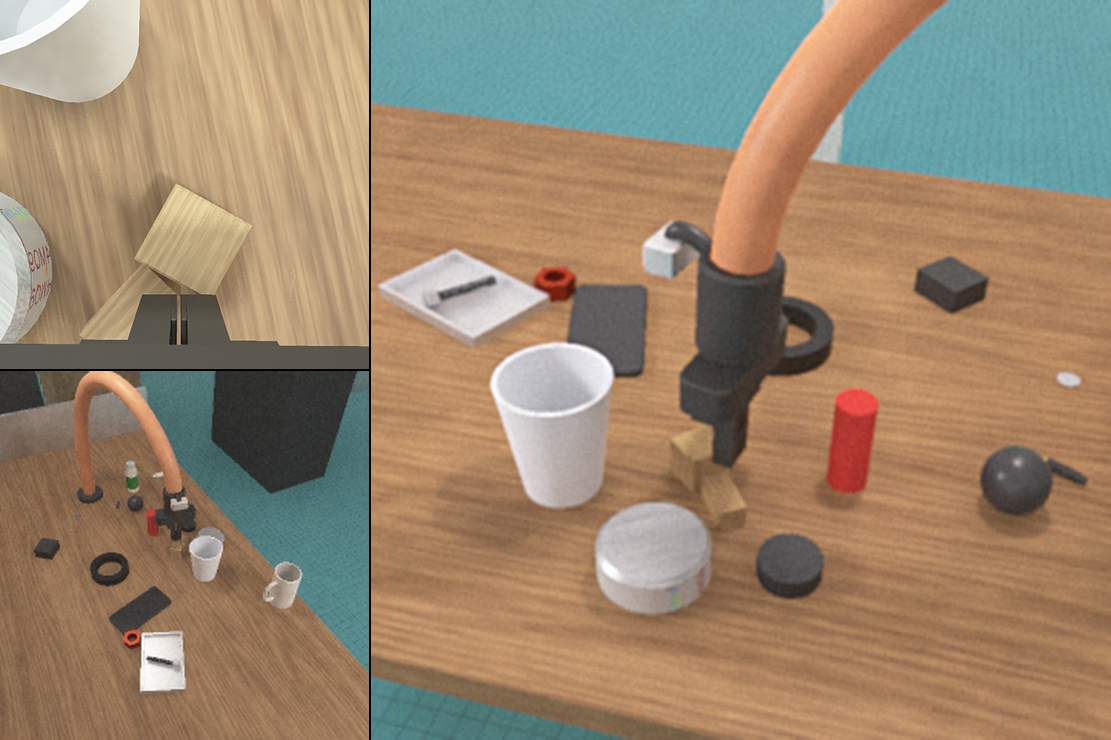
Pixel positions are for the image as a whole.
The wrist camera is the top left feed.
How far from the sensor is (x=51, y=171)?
197mm

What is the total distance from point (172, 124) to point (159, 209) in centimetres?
4.3

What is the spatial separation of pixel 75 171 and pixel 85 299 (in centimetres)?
6.5

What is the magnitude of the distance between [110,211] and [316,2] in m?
0.146

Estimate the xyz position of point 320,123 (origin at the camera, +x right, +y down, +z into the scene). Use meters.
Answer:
(0.067, -0.030, 0.197)

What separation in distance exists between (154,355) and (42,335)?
146 mm

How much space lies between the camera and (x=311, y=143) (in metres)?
0.197

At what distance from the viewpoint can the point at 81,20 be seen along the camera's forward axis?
97 mm

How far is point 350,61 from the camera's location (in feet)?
0.646

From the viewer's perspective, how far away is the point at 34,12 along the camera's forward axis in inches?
7.61

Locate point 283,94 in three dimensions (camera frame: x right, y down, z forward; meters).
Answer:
(0.049, -0.045, 0.197)

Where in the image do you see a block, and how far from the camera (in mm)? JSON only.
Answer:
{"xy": [127, 305], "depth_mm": 177}

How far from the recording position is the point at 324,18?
0.197m

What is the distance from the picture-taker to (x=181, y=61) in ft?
0.647

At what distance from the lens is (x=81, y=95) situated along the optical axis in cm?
17.5

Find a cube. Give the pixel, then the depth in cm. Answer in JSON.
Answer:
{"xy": [193, 241], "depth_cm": 16.1}
